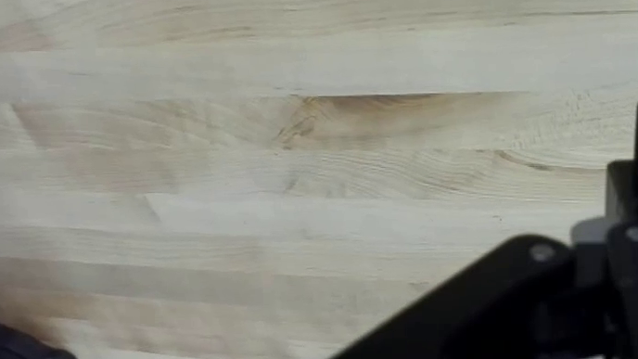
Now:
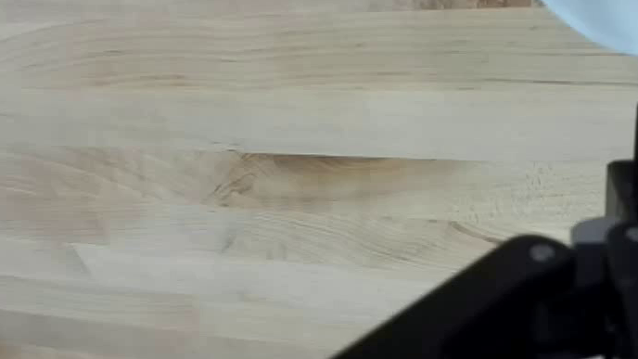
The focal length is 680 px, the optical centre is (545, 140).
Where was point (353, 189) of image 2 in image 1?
[407, 125]
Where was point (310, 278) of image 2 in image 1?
[366, 213]
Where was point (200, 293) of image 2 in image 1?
[264, 234]
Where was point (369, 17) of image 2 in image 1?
out of view
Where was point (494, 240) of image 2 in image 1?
[537, 166]
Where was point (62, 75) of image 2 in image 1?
[137, 33]
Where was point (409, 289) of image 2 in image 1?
[458, 218]
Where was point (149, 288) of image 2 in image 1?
[216, 232]
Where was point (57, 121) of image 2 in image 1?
[132, 77]
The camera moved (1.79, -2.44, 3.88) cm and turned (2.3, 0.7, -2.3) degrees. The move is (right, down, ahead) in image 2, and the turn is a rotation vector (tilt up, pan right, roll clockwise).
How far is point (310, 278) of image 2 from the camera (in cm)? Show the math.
Match in image 1: (366, 213)
Lens distortion: small
With the camera's turn undone = (366, 213) rotated by (-2.3, -0.7, 2.3) degrees = (353, 234)
Shift in y = 234 - 278 = -44 px
Pixels from centre = 234 - 140 = 94 px
Depth = (focal length * move down - pixels from centre * move ahead) / shift = (680 * (-2.44) - 94 * 3.88) / (-44) = (-1659.2 - 364.72) / (-44) = -2023.92 / (-44) = 46.0 cm
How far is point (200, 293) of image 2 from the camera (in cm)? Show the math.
Match in image 1: (264, 234)
Lens distortion: small
With the camera's turn undone = (264, 234) rotated by (-2.3, -0.7, 2.3) degrees = (248, 251)
Shift in x = 248 - 200 = 48 px
Pixels from centre = 248 - 545 = -297 px
Depth = (focal length * move right - pixels from centre * move ahead) / shift = (680 * 1.79 - (-297) * 3.88) / 48 = (1217.2 - (-1152.36)) / 48 = 2369.56 / 48 = 49.4 cm
